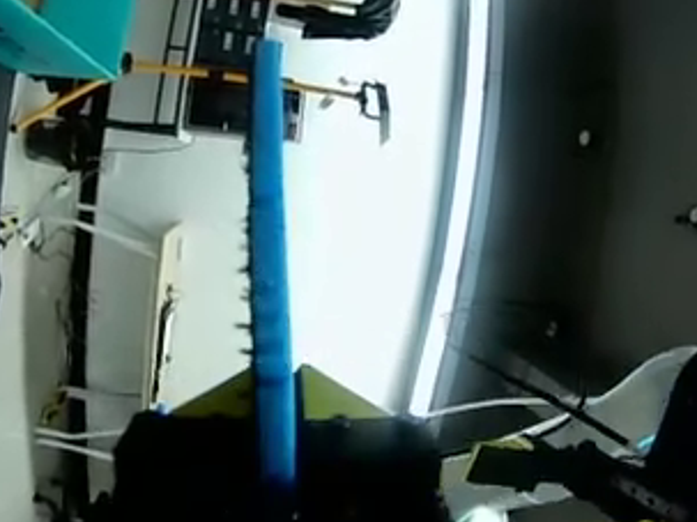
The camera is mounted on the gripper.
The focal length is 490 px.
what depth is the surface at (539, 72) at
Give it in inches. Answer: 125.7 inches
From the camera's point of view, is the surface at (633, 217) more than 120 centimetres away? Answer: yes
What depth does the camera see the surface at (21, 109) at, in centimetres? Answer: 179.2 centimetres
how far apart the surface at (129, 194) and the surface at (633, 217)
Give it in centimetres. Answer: 324.3 centimetres
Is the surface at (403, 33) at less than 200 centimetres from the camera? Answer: no
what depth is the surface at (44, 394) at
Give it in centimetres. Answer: 251.9 centimetres
